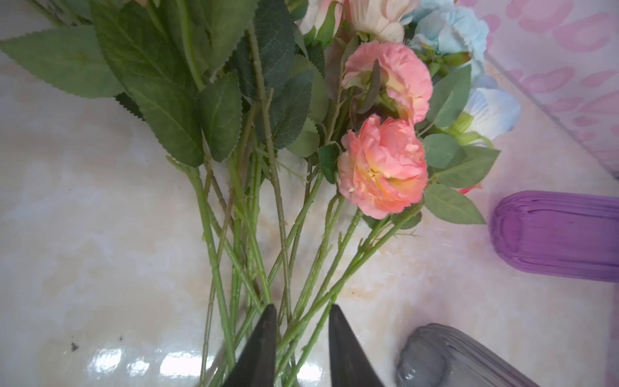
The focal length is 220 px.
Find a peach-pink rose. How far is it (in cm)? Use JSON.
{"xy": [381, 164], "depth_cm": 15.1}
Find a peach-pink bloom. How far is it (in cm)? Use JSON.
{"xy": [405, 74], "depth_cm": 15.9}
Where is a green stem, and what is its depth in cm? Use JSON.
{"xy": [183, 14], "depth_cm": 10.1}
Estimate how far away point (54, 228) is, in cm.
14.4
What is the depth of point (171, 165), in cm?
16.9
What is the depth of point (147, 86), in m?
0.101
